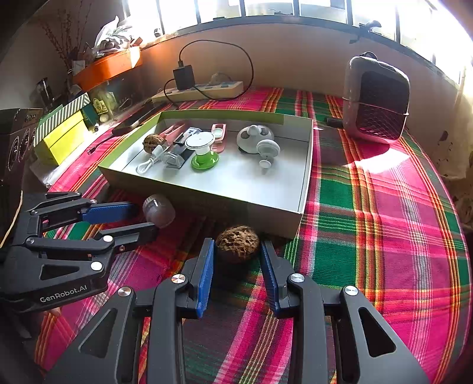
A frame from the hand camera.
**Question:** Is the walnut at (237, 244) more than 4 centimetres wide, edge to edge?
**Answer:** No

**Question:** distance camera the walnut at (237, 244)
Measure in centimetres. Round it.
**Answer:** 11 centimetres or so.

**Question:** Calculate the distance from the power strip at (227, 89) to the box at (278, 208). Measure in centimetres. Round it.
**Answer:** It comes to 36 centimetres.

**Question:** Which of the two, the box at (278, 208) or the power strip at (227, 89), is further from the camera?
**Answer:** The power strip is further.

